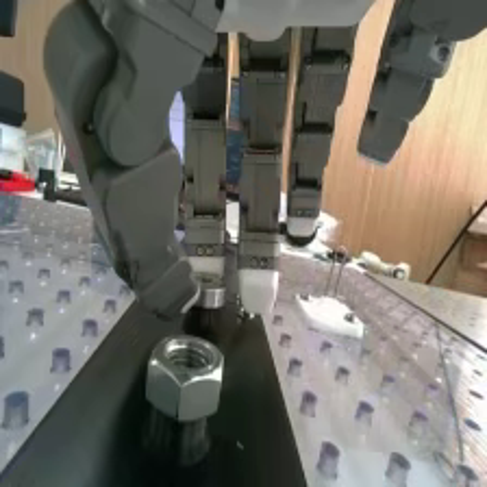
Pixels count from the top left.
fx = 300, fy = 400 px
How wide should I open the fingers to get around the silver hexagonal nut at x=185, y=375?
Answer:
1.7 cm.
